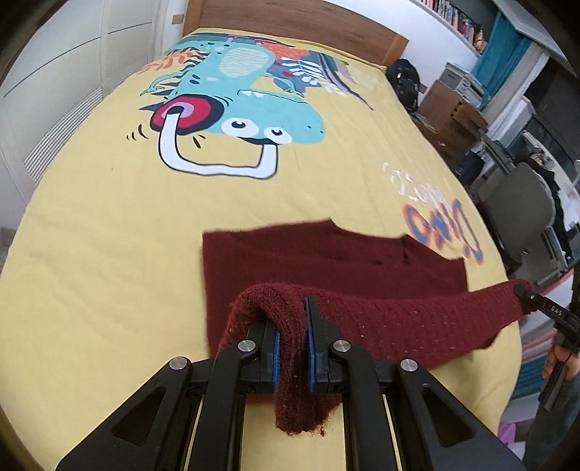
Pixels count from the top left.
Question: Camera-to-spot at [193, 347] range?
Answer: about 22 centimetres

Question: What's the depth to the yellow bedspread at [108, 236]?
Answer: about 25 centimetres

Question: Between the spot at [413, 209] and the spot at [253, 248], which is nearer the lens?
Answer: the spot at [253, 248]

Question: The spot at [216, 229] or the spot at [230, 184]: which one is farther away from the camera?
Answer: the spot at [230, 184]

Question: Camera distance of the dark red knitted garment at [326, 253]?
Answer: about 32 centimetres

